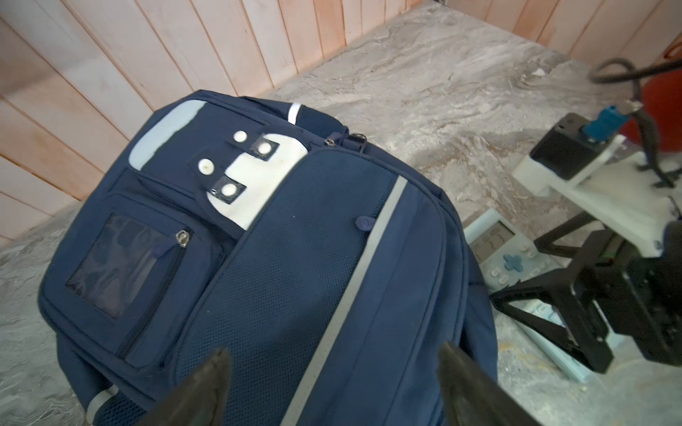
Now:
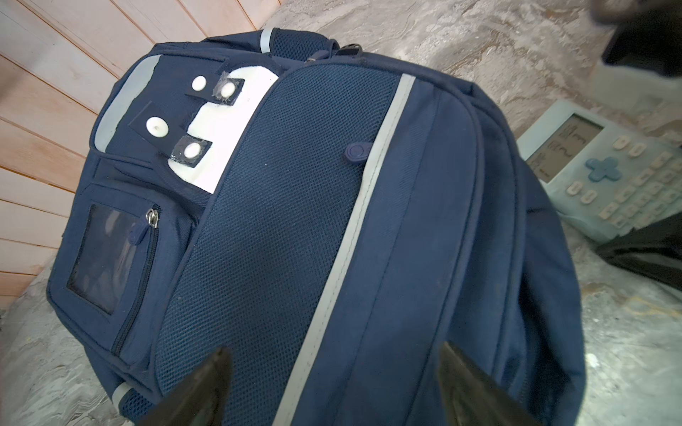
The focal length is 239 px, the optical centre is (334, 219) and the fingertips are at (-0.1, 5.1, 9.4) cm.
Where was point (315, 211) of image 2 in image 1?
[329, 260]
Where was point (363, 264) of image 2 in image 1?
[361, 305]
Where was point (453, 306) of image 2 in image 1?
[420, 344]
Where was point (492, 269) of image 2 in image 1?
[445, 320]
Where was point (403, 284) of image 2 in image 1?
[388, 323]
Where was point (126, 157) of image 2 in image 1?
[164, 181]
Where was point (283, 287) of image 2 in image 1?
[298, 314]
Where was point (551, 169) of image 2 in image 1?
[482, 255]
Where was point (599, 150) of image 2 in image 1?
[511, 249]
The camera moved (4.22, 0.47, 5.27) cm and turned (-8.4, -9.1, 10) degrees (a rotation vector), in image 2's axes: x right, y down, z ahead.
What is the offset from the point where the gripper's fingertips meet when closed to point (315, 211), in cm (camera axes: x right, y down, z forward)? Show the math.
In image 1: (329, 260)
Lens distortion: small
Without the rotation = (329, 260) rotated by (8.4, 9.1, -10) degrees = (371, 222)
Shift in x = 371 - 315 = 56 px
Pixels from centre = 371 - 334 = 37 px
Depth = (focal length × move right - pixels from centre × move ahead) / shift = (239 × 4.22 - 37 × 5.27) / 56 = (1008.58 - 194.99) / 56 = 813.59 / 56 = 14.5 cm
Right of the camera = (x - centre x) × depth / focal length = (315 - 334) × 14.5 / 239 = -1.2 cm
Down from the camera = (y - centre y) × depth / focal length = (211 - 219) × 14.5 / 239 = -0.5 cm
From the fingertips = (right, down, depth) - fingertips = (-1.2, -0.5, 14.5) - (-0.1, 5.1, 9.4) = (-1.1, -5.6, 5.1) cm
Between the fingers? no
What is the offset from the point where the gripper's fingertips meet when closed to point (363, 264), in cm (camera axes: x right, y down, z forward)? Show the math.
In image 1: (361, 305)
Lens distortion: small
Without the rotation = (361, 305) rotated by (8.4, 9.1, -10) degrees = (410, 260)
Shift in x = 410 - 363 = 47 px
Pixels from centre = 410 - 334 = 76 px
Depth = (focal length × move right - pixels from centre × move ahead) / shift = (239 × 4.22 - 76 × 5.27) / 47 = (1008.58 - 400.52) / 47 = 608.06 / 47 = 12.9 cm
Right of the camera = (x - centre x) × depth / focal length = (363 - 334) × 12.9 / 239 = 1.6 cm
Down from the camera = (y - centre y) × depth / focal length = (264 - 219) × 12.9 / 239 = 2.4 cm
From the fingertips = (right, down, depth) - fingertips = (1.6, 2.4, 12.9) - (-0.1, 5.1, 9.4) = (1.7, -2.7, 3.5) cm
Between the fingers? no
